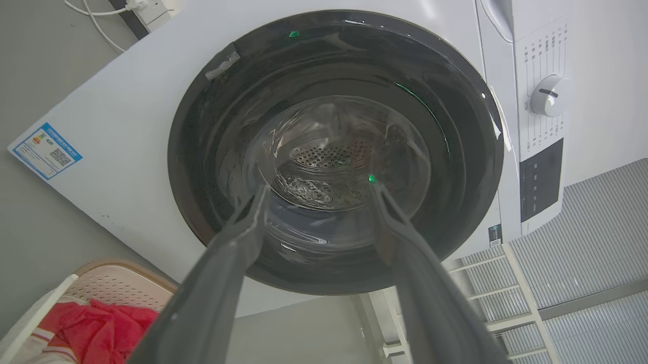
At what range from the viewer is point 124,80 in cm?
33.3

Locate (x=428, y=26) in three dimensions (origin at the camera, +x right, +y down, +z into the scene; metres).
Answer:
(0.130, -0.183, 0.299)

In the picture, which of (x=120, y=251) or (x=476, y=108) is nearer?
(x=476, y=108)

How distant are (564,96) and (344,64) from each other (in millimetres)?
337

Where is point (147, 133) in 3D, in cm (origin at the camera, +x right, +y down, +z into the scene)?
(-26.9, -6.5, 37.5)

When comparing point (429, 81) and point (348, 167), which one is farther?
point (348, 167)

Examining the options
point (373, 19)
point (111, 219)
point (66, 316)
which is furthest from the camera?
point (111, 219)

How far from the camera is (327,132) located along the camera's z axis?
1.358 feet

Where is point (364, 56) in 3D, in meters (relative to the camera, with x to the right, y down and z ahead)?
(0.050, -0.142, 0.294)

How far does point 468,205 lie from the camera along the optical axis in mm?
397

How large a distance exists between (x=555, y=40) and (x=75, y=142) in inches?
29.07

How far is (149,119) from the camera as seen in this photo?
36.2cm

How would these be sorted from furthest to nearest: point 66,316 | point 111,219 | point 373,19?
point 111,219, point 66,316, point 373,19

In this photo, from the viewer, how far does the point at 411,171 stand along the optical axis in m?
0.416

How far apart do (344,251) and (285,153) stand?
227mm

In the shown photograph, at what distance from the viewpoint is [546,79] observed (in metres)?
0.348

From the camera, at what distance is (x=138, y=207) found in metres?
0.456

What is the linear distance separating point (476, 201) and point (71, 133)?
0.654 m

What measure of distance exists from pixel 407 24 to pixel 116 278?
55.5 cm

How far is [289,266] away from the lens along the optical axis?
0.486 meters

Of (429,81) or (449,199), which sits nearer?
(429,81)

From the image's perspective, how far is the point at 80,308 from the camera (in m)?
0.379

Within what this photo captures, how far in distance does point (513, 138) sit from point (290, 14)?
384 millimetres
